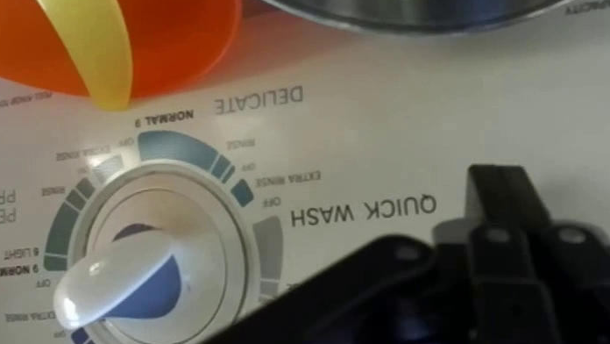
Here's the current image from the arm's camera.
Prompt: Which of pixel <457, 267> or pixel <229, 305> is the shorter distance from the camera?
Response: Pixel <457, 267>

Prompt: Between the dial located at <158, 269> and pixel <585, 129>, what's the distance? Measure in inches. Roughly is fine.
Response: 5 inches

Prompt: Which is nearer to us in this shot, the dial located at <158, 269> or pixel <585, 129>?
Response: Pixel <585, 129>

